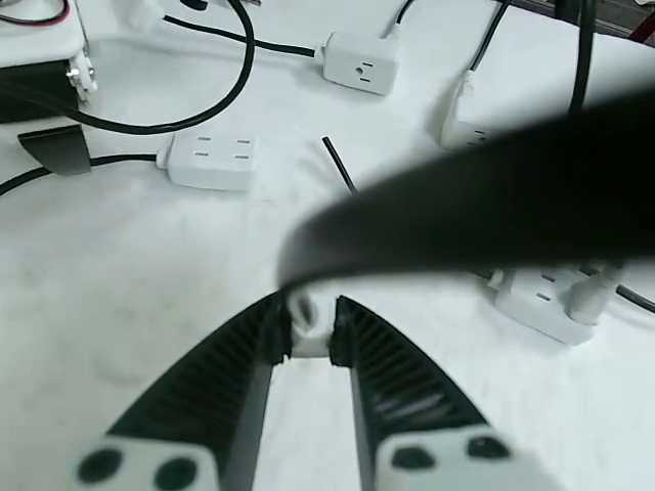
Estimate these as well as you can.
Operator: Depth reading at the small white plug at (304, 314)?
Robot: approx. 12.7 centimetres
Operator: depth of the spot at (238, 145)
Robot: approx. 27.2 centimetres
Operator: Find out if the spot at (35, 192) is farther than 15 centimetres from the camera
Yes or no?
Robot: yes
Operator: Need to know the nearer one: the spot at (540, 81) or the spot at (293, 198).
Robot: the spot at (293, 198)
Operator: Is the spot at (223, 88) less than 43 centimetres out from the lens? Yes or no?
Robot: yes
Operator: Relative to the camera, is the spot at (221, 81) farther off than the spot at (252, 318)? Yes or no?
Robot: yes
Operator: How far is the spot at (238, 145) located from the spot at (252, 318)?
Robot: approx. 17.2 centimetres
